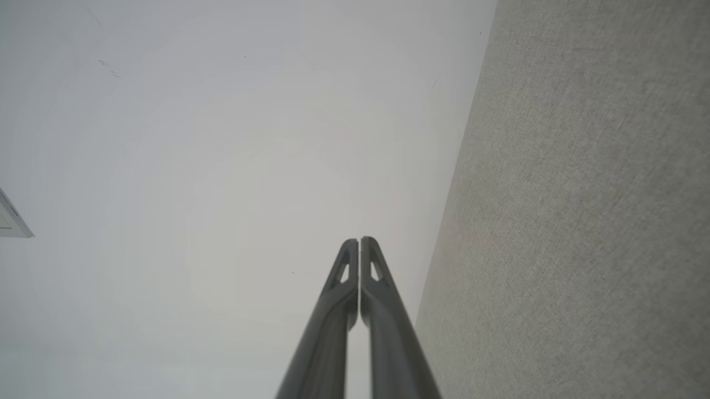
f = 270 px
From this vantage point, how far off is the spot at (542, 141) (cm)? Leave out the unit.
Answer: 21
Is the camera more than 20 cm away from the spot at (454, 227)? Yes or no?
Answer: yes
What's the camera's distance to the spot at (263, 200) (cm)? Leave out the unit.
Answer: 62
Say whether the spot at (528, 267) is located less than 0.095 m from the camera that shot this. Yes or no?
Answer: no
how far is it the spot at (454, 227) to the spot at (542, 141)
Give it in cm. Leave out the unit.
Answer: 21
